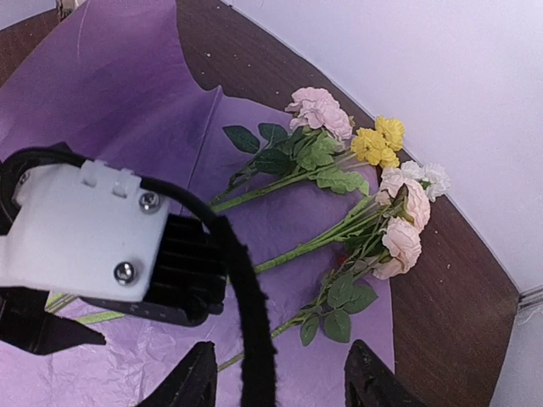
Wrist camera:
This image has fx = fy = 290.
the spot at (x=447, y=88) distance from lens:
39.6 centimeters.
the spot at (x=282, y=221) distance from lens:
32.7 centimeters.
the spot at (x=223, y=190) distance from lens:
31.9 centimeters.
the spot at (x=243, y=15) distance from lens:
55.6 centimeters.
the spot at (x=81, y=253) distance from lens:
7.1 centimeters.
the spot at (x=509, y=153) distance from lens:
36.9 centimeters.
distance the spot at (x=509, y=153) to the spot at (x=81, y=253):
55.0 centimeters.
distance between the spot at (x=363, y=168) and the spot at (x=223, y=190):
21.6 centimeters.
